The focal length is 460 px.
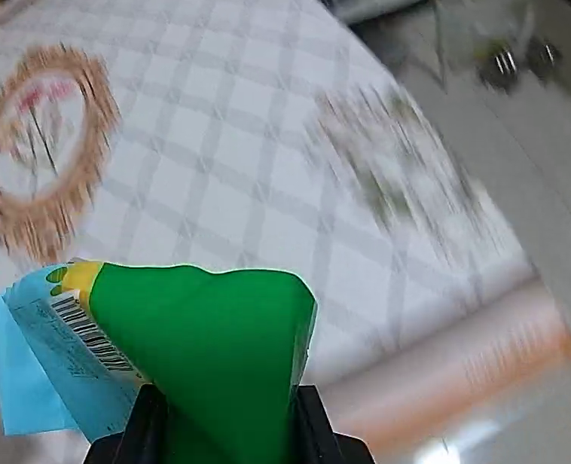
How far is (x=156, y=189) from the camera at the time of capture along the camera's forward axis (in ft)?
1.25

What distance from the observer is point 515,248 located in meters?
0.29

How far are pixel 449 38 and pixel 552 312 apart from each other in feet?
3.70

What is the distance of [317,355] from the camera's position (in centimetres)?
29.0

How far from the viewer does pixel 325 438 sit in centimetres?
9.0

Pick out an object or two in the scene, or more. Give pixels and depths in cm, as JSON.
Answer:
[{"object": "green-blue wrapper", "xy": [216, 371], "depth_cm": 10.9}]

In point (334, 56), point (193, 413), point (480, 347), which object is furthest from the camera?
point (334, 56)

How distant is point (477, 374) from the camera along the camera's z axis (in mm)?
263

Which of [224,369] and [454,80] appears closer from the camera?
[224,369]

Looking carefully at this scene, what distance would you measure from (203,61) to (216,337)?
1.300ft

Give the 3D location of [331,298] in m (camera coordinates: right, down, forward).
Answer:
(0.030, 0.044, 0.306)

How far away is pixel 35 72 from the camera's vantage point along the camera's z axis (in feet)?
1.75

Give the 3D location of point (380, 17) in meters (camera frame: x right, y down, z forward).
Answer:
(0.222, -0.485, 0.961)

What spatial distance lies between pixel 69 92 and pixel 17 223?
0.575 feet

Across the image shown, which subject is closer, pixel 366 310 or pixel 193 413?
pixel 193 413

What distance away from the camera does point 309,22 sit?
0.44 metres

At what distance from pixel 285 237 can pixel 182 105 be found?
0.18 m

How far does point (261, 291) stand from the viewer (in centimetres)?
12.6
